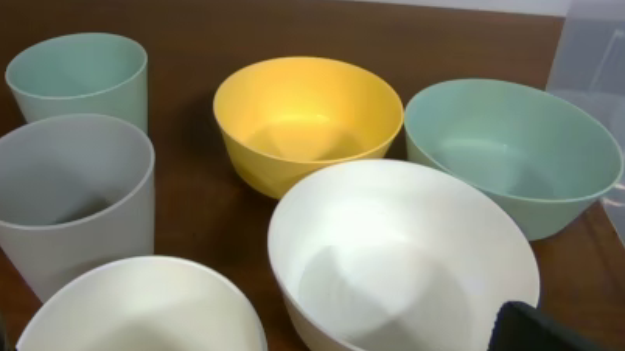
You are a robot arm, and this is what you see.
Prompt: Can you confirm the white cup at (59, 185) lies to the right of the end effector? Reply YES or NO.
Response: NO

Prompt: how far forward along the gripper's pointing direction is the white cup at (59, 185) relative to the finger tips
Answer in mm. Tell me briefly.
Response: Something like 155 mm.

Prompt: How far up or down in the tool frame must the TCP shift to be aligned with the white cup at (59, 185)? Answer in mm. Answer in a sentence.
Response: It's 57 mm down.

